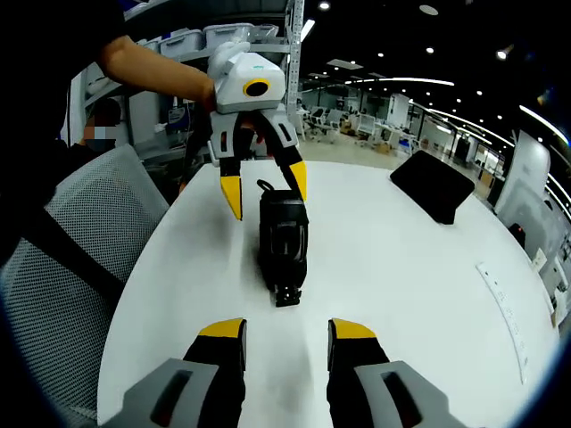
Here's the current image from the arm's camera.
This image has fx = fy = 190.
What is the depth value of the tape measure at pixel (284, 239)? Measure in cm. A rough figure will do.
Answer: 16 centimeters.
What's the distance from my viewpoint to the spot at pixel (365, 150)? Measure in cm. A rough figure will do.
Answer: 360 centimeters.
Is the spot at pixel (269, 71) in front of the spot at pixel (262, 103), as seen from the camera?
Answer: Yep.
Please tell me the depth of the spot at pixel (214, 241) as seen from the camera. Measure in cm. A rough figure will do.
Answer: 25 centimeters.
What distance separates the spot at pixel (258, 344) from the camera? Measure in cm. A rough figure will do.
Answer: 14 centimeters.
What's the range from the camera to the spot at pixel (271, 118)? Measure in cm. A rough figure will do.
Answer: 20 centimeters.
